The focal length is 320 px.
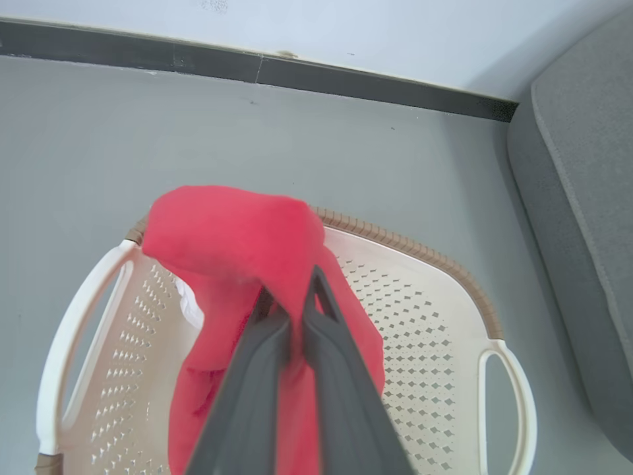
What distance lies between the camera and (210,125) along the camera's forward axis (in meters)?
0.37

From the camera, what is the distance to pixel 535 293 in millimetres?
487

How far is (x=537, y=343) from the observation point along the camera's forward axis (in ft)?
1.51

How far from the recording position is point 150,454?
25.4cm

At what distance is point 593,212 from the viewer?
15.07 inches

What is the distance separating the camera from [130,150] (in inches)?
12.97

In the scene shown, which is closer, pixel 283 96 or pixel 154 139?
pixel 154 139

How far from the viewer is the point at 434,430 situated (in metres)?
0.27

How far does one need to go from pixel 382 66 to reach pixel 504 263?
33.4 centimetres

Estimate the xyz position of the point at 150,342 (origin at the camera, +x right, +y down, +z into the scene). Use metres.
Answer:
(-0.141, 0.089, 0.269)

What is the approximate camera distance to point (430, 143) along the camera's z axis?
19.91 inches

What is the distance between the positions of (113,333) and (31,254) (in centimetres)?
13.8

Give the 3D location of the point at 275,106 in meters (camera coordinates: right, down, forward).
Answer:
(-0.054, -0.171, 0.416)

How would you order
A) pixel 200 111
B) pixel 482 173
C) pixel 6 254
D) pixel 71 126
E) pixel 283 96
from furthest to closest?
pixel 482 173
pixel 283 96
pixel 200 111
pixel 71 126
pixel 6 254

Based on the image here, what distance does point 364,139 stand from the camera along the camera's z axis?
17.98 inches

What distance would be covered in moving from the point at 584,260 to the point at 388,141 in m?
0.29

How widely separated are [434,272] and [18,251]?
35.4 centimetres

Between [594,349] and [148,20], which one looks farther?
[594,349]

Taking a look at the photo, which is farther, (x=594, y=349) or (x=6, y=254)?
(x=594, y=349)

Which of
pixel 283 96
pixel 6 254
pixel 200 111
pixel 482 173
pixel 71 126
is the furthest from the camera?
pixel 482 173

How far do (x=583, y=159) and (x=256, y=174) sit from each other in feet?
1.28

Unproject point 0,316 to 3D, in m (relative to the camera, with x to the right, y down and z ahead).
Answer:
(-0.261, 0.066, 0.247)

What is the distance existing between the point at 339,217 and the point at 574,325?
1.295ft
